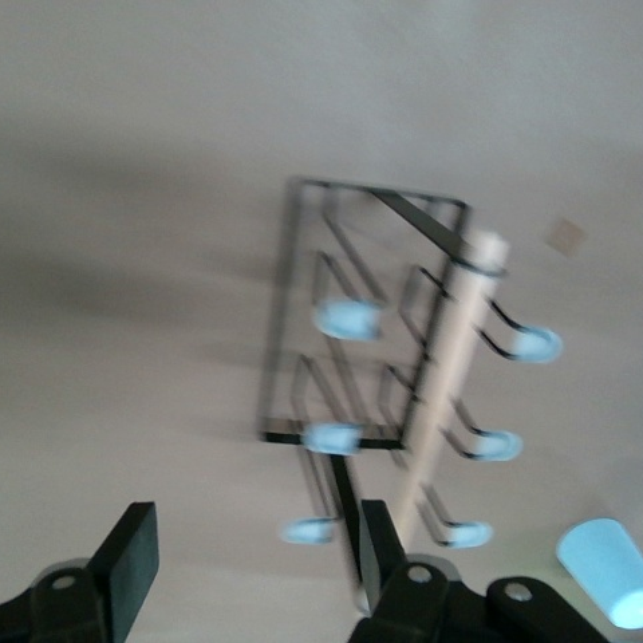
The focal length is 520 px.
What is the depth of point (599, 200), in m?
0.401
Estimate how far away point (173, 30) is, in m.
0.328
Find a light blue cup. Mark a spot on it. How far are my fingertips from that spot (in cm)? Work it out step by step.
Where the fingertips would meet: at (259, 523), depth ≈ 16.4 cm
Light blue cup: at (599, 552), depth ≈ 52.5 cm
Ahead = object depth - fingertip depth = 52.5 - 16.4 = 36.1 cm
Right of the fingertips ≈ 32.4 cm
Down from the fingertips ≈ 16.8 cm
Straight-line distance = sqrt(ahead^2 + right^2 + down^2) = sqrt(36.1^2 + 32.4^2 + 16.8^2) = 51.3 cm
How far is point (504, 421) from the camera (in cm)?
48.5
